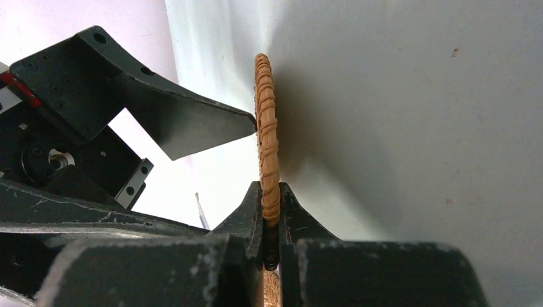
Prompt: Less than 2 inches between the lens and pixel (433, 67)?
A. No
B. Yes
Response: A.

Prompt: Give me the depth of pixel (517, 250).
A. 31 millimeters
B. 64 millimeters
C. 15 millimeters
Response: B.

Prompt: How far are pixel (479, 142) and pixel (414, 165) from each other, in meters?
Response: 0.021 meters

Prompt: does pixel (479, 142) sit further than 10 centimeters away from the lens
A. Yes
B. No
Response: B.

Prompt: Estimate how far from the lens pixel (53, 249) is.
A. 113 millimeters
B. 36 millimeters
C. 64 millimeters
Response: A.

